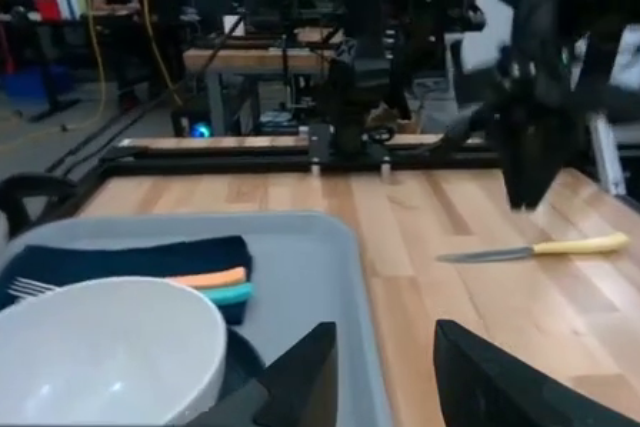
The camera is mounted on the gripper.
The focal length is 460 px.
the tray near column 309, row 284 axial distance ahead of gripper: 32.0 cm
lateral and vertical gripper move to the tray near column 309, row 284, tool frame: left: 5.0 cm, down: 12.0 cm
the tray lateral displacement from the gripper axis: left: 5.0 cm
